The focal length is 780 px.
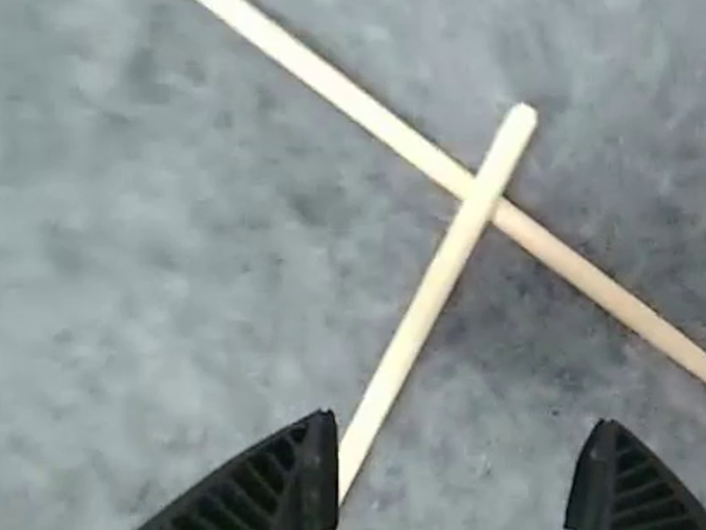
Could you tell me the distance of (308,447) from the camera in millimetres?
118

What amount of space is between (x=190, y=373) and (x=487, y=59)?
9.0 cm

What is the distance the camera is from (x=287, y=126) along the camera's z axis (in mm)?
163

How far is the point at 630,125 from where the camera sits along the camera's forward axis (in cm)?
16.4

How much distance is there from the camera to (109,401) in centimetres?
16.7

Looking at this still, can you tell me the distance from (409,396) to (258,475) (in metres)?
0.062

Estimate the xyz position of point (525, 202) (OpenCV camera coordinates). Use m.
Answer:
(0.037, -0.013, 0.165)

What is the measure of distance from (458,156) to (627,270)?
0.145 ft

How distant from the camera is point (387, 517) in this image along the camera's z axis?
171 millimetres

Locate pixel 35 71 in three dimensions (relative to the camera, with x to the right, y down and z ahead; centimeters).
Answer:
(-6.2, -3.8, 16.1)

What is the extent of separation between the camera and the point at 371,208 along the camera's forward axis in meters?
0.164

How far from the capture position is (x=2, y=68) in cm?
16.1

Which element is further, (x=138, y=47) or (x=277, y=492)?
(x=138, y=47)

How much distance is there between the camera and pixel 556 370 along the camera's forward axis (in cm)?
16.8

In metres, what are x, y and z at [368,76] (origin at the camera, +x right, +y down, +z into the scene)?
(0.003, -0.038, 0.162)

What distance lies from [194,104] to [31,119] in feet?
0.105

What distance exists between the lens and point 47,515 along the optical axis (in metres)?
0.170

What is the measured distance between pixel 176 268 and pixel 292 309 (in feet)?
0.083

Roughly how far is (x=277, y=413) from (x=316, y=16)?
83 millimetres

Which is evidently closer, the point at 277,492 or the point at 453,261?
the point at 277,492

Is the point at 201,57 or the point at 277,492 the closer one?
the point at 277,492
